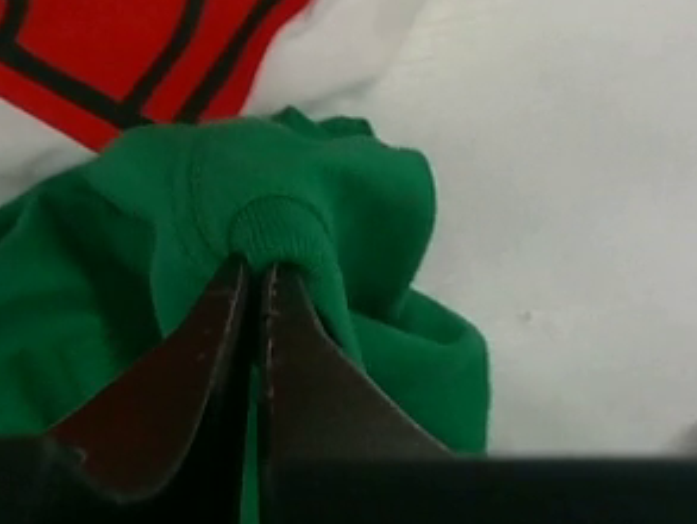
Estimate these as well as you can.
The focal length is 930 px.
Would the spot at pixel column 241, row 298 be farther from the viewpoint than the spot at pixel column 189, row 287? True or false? false
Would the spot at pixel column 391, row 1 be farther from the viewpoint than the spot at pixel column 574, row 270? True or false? false
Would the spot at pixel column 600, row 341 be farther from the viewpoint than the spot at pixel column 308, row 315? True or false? true
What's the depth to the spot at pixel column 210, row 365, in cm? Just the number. 10.4
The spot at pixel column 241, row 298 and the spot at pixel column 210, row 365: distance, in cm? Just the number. 3.0
